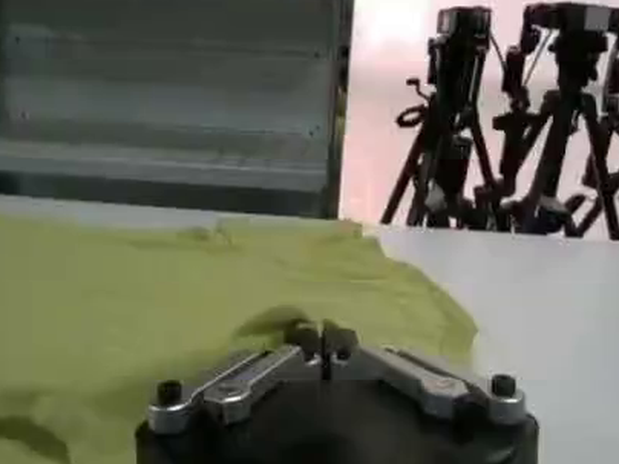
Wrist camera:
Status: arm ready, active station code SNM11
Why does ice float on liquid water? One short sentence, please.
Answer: Ice floats because it is less dense than liquid water.
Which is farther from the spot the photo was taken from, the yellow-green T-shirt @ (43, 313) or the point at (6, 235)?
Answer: The point at (6, 235).
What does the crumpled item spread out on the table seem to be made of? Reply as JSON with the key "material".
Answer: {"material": "fabric"}
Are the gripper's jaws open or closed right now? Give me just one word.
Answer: Closed
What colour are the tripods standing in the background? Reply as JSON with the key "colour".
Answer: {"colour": "black"}
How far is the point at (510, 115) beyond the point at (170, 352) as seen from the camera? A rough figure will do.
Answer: Approx. 29 in.
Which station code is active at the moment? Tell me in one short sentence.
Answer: The active station code is SNM11.
